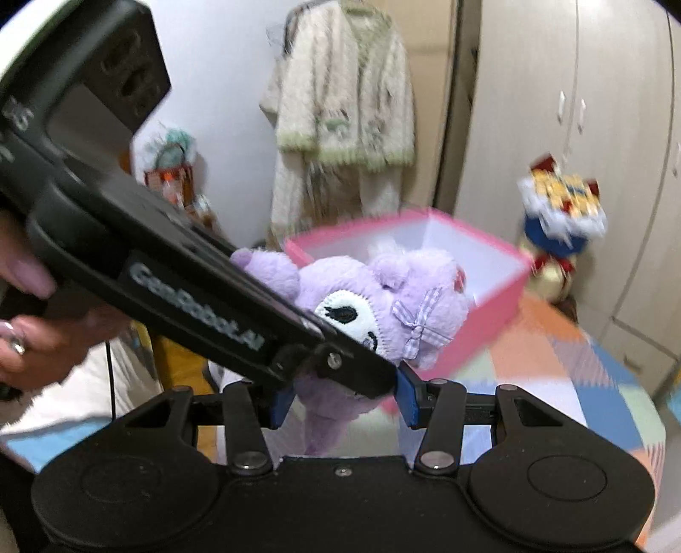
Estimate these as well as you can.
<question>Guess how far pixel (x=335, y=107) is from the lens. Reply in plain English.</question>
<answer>About 96.6 cm.</answer>
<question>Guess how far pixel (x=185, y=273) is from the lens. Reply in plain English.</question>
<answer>About 6.0 cm.</answer>
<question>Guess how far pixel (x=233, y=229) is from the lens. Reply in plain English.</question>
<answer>About 166.9 cm.</answer>
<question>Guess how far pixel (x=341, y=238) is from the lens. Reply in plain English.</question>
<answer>About 42.2 cm.</answer>
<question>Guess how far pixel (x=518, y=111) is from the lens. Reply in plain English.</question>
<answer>About 80.0 cm.</answer>
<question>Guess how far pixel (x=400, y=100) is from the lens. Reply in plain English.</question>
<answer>About 105.3 cm.</answer>
